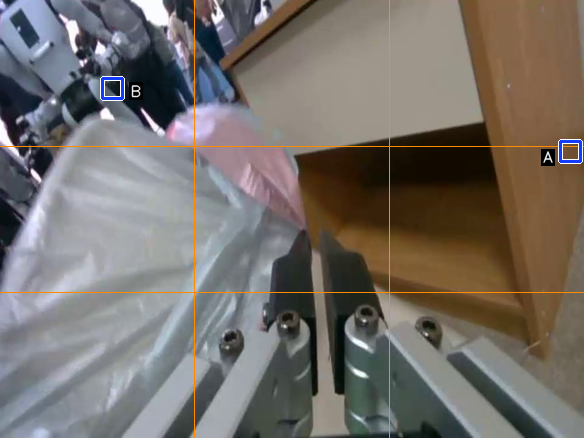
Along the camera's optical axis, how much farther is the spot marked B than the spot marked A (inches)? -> 52.9 inches
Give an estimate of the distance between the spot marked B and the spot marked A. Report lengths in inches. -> 81.8 inches
